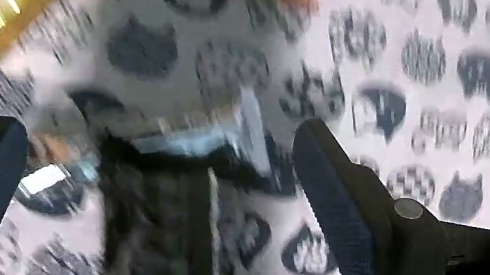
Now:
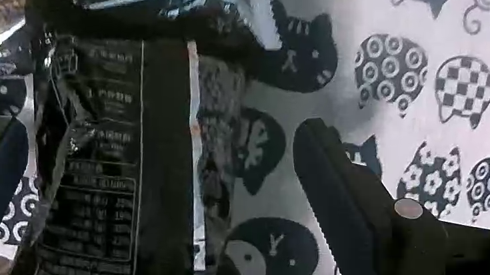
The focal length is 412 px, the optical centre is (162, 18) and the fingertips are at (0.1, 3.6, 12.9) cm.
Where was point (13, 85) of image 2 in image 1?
[75, 192]
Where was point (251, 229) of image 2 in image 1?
out of view
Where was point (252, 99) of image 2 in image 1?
[249, 203]
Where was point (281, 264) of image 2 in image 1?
out of view
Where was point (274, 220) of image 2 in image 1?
out of view
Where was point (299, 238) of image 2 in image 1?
out of view
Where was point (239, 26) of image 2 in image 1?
[242, 156]
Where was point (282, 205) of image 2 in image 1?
out of view
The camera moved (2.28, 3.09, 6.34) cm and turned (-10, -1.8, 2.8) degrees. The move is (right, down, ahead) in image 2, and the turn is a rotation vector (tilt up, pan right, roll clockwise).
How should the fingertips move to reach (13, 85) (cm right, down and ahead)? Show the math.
Same point in image 1: (75, 192)
Lens distortion: large, but it mostly cancels out here
Corrected for the turn = (75, 192) rotated by (10, 1.8, -2.8) degrees = (99, 115)
Shift in x = 99 − 13 = 86 px
Pixels from centre = 99 − 162 = -63 px
Depth = (focal length × move right − pixels from centre × move ahead) ÷ shift = (412 × 2.28 − (-63) × 6.34) ÷ 86 = (939.36 − (-399.42)) ÷ 86 = 1338.78 ÷ 86 = 15.6 cm
Right of the camera ≈ -6.0 cm
Down from the camera ≈ 2.7 cm
From the fingertips = (right, down, depth) − fingertips = (-6.0, 2.7, 15.6) − (0.1, 3.6, 12.9) = (-6.1, -0.9, 2.7) cm
Between the fingers? no
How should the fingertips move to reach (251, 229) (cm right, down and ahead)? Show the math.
Same point in image 1: out of view, so can't triangulate
Depth ≈ 13.9 cm
Right of the camera ≈ 3.4 cm
Down from the camera ≈ 8.0 cm
From the fingertips = (right, down, depth) − fingertips = (3.4, 8.0, 13.9) − (0.1, 3.6, 12.9) = (3.3, 4.4, 1.0) cm
Between the fingers? no
